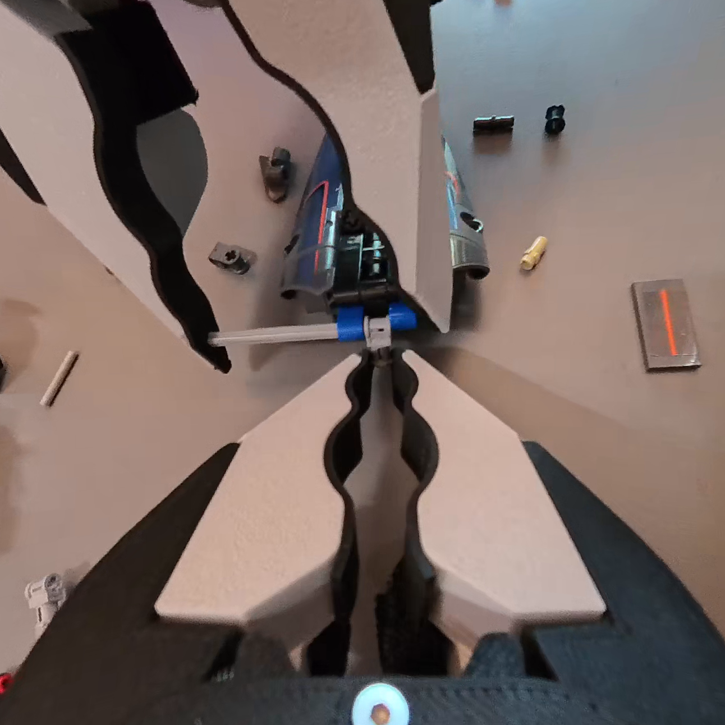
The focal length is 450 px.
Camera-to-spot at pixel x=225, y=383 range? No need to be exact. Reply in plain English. Maybe 17 cm.
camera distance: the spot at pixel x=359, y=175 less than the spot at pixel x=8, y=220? yes
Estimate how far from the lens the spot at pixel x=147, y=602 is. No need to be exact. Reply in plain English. Roughly 6 cm from the viewpoint.
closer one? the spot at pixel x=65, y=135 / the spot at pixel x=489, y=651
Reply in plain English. Closer: the spot at pixel x=489, y=651
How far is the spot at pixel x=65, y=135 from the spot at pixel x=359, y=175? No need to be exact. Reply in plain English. Estimated: 7 cm.
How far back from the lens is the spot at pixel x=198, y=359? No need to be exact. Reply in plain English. Somewhere near 18 cm.
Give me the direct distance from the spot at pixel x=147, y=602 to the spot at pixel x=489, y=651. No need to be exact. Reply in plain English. Looks like 5 cm.
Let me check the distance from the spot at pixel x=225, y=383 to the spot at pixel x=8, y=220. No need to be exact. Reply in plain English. About 15 cm.
